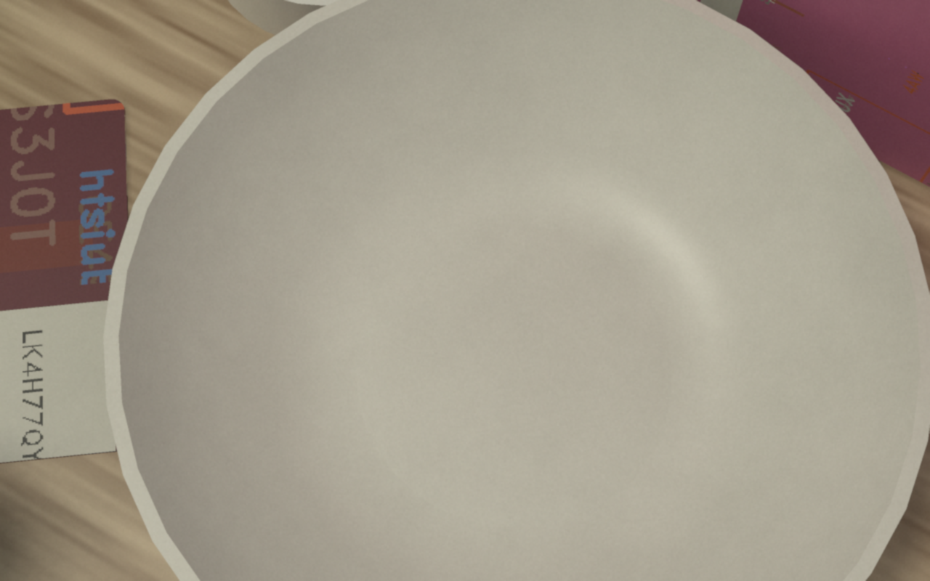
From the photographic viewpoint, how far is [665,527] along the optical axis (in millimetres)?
306

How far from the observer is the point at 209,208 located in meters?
0.309

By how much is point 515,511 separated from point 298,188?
85mm

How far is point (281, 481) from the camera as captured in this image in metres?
0.304

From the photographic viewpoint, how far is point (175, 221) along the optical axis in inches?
11.92

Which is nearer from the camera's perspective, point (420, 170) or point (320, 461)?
point (320, 461)

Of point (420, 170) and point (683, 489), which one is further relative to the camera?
point (420, 170)

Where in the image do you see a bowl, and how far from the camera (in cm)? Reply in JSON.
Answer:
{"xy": [518, 308], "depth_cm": 32.5}

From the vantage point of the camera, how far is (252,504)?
0.297m

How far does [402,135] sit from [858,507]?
0.419 ft

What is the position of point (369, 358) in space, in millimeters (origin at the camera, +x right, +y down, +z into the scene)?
(-21, 15, 321)

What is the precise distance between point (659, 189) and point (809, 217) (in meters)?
0.035

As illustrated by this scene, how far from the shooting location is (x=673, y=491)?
1.019ft

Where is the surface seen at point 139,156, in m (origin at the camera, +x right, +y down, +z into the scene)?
(-0.077, -0.031, 0.343)

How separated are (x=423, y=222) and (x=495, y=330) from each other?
30mm

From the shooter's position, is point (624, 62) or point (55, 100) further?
point (55, 100)

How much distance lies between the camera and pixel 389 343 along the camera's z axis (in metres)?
0.322

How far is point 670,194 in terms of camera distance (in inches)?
12.92
